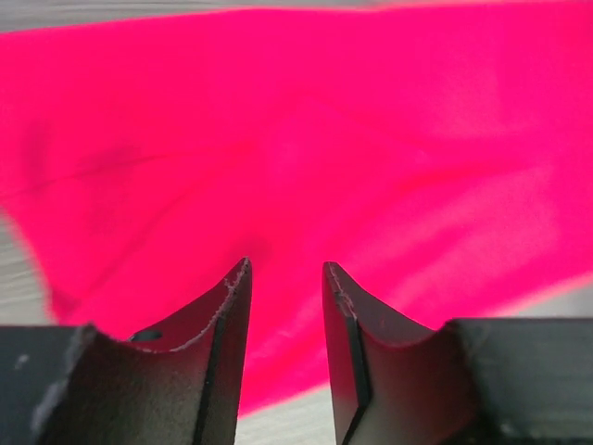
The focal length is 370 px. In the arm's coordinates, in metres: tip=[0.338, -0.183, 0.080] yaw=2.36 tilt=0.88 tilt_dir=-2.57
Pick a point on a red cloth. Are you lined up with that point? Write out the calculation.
Red cloth: pixel (409, 146)
Spot straight below the gripper: (264, 254)
Offset right in the picture ≈ 0.091 m
Offset up in the picture ≈ 0.065 m
Picture right, in the arm's axes = (cos(yaw), sin(yaw)) = (cos(2.36), sin(2.36)) = (-0.710, 0.704)
Picture up, in the arm's axes = (-sin(yaw), cos(yaw)) = (-0.704, -0.710)
Move = offset right × picture right + offset up × picture up = 0.091 × (-0.710, 0.704) + 0.065 × (-0.704, -0.710) = (-0.110, 0.018) m
New position = tip + move = (0.338, -0.183) + (-0.110, 0.018) = (0.228, -0.165) m
Distance to move = √((-0.110)² + 0.018²) = 0.111 m
Lined up (within 0.02 m)? 0.111 ≥ 0.02, so no
